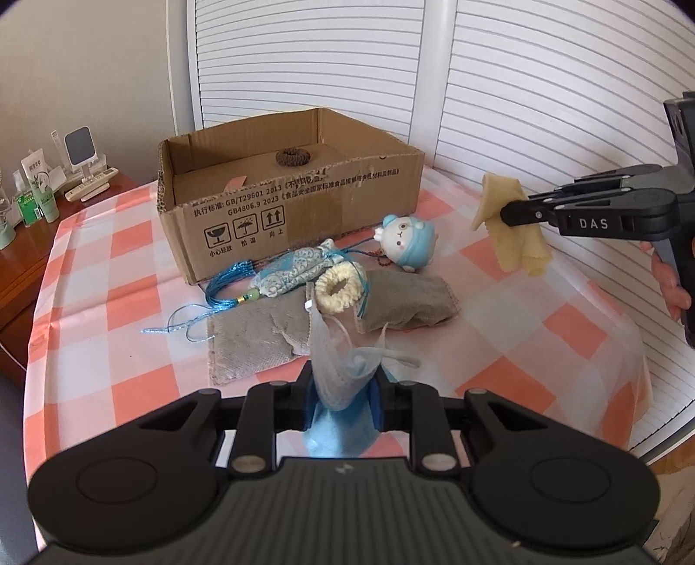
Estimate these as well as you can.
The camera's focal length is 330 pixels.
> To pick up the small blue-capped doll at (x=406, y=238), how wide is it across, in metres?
0.053 metres
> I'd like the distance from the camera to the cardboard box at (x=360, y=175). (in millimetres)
277 millimetres
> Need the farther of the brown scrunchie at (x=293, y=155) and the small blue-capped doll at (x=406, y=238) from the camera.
the brown scrunchie
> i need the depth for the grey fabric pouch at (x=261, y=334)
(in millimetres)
210 millimetres
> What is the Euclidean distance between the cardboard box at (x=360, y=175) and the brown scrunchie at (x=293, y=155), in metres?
0.190 metres
